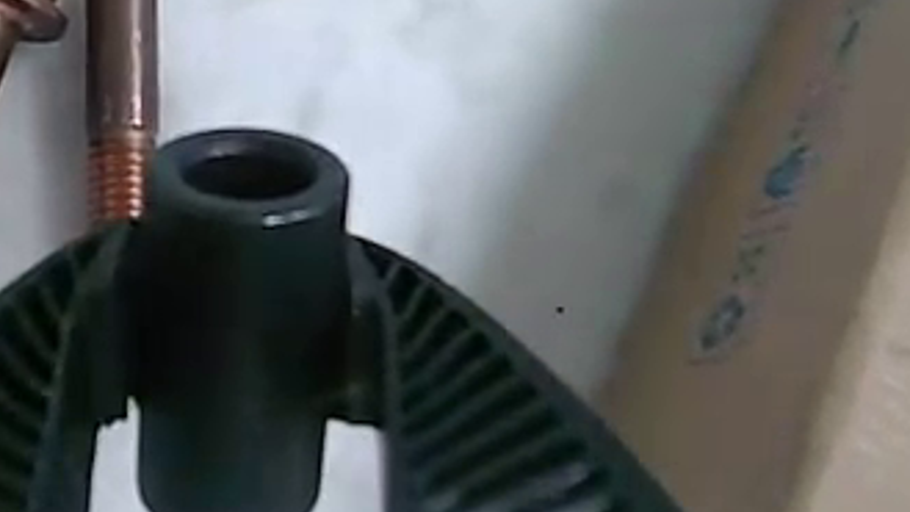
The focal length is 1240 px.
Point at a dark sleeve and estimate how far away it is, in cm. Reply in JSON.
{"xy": [236, 413], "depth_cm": 12.4}
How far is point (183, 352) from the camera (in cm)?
12.3
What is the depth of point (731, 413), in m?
0.16
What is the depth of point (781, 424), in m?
0.15
